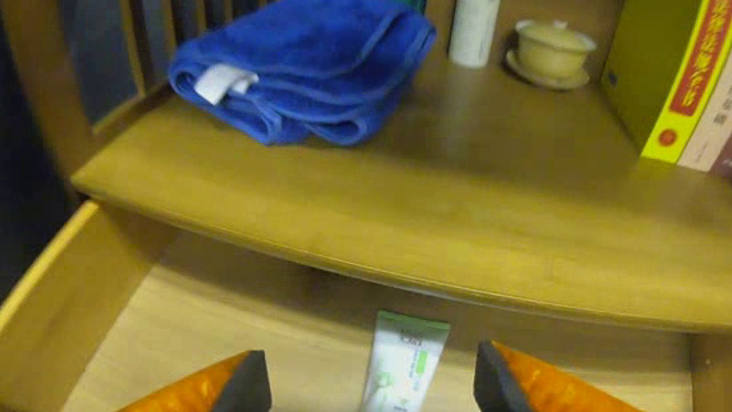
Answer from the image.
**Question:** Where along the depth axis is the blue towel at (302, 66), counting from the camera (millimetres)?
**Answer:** Roughly 281 millimetres

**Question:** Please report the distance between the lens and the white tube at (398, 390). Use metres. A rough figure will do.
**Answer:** Roughly 0.29 metres

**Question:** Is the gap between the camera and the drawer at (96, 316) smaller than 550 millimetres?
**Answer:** Yes

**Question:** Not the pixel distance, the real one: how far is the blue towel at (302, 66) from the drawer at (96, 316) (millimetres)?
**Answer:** Roughly 269 millimetres

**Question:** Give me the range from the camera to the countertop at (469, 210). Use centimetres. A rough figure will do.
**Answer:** Roughly 26 centimetres

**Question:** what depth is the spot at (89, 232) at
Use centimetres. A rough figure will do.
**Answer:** Roughly 27 centimetres

